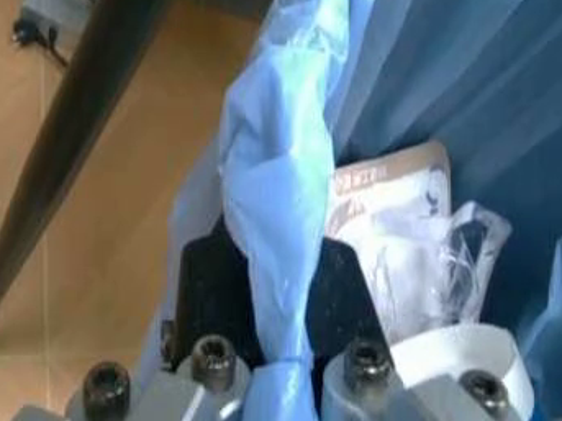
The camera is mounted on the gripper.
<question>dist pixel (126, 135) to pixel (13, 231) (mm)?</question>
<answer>483 millimeters.</answer>
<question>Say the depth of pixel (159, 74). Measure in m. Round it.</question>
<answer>1.07 meters.</answer>
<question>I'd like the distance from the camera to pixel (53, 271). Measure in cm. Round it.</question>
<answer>83 centimeters.</answer>
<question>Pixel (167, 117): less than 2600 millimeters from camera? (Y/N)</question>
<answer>Y.</answer>
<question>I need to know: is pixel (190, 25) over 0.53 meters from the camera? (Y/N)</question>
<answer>Y.</answer>
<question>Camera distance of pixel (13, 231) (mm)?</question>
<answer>517 millimeters.</answer>
